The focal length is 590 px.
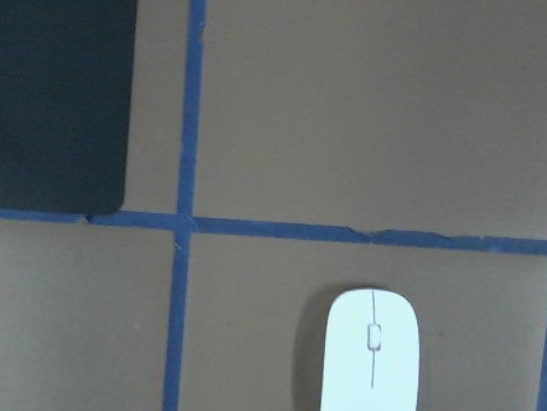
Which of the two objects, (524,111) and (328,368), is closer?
(328,368)

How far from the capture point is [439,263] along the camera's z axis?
369 mm

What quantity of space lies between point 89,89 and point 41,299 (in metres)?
0.13

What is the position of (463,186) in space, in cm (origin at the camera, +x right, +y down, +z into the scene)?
(11.7, -1.1, 36.9)

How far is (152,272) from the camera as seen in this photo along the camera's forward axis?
14.07 inches

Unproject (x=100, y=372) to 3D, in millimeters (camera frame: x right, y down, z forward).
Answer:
(-107, 103, 358)

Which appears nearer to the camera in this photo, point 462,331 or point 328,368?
point 328,368

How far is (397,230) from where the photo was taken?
1.202ft

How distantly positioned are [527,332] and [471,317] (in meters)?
0.04

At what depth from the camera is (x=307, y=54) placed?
1.181ft

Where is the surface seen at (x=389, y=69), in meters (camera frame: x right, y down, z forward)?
(0.070, -0.081, 0.364)

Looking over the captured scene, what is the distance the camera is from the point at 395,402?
0.34 m

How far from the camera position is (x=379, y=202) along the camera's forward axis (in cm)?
36.6

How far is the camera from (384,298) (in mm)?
352

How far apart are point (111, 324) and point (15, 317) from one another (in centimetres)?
5.8

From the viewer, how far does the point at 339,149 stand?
1.191 ft

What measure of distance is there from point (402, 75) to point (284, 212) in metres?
0.11

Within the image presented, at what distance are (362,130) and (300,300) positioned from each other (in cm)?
11.0

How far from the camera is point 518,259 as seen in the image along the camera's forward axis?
14.67 inches

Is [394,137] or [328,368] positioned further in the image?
[394,137]

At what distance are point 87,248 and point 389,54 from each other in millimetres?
216
